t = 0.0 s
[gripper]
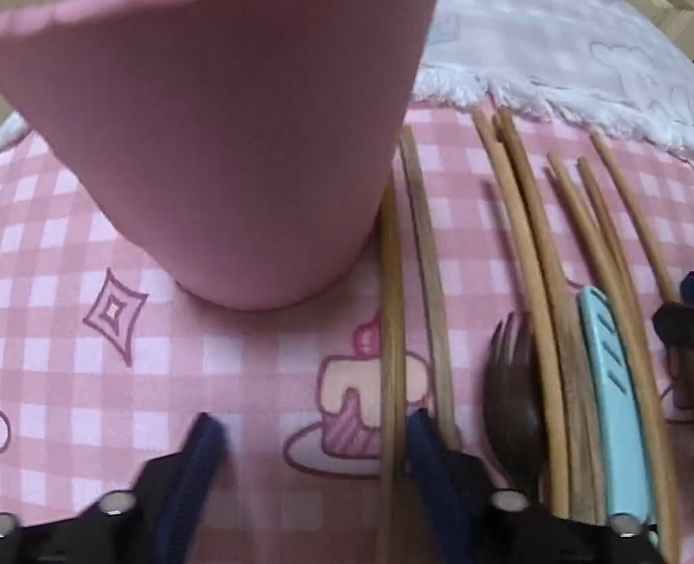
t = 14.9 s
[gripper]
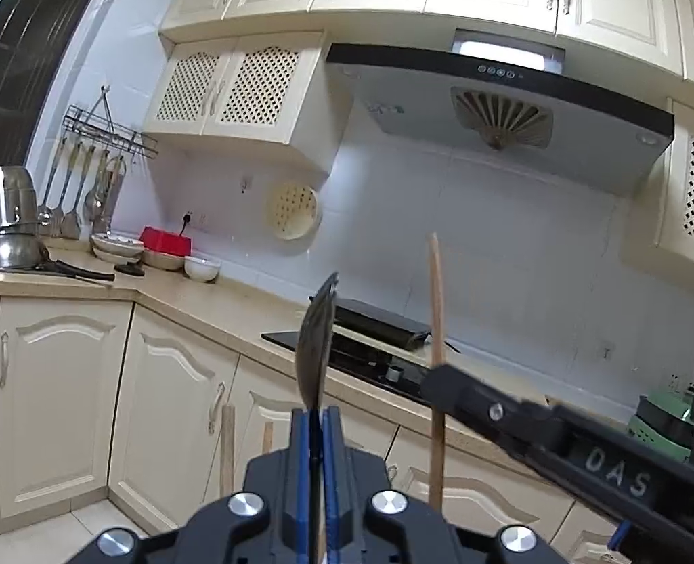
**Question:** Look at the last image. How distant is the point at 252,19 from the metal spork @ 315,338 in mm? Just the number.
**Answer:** 1494

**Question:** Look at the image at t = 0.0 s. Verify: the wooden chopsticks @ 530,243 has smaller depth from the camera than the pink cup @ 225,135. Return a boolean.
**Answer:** false

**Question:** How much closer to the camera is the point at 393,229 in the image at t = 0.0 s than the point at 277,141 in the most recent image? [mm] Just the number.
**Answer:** 1123

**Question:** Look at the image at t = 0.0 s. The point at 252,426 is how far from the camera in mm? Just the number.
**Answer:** 118

